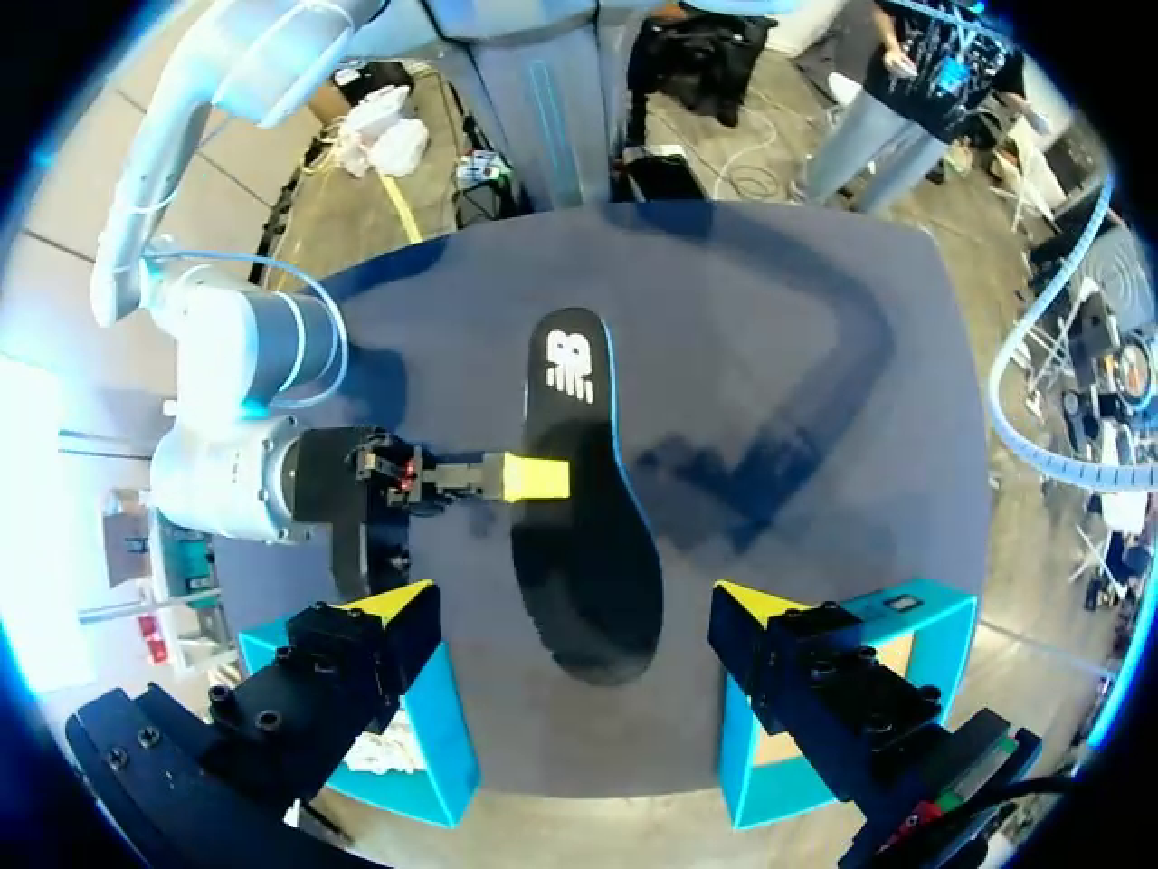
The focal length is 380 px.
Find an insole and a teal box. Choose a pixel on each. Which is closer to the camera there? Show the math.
Insole: pixel (585, 551), depth ≈ 22.0 cm
Teal box: pixel (447, 752), depth ≈ 40.0 cm
Comparison: 22.0 < 40.0
Closer: insole
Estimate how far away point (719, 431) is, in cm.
47.3
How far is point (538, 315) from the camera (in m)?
0.515
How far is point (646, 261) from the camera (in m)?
0.503
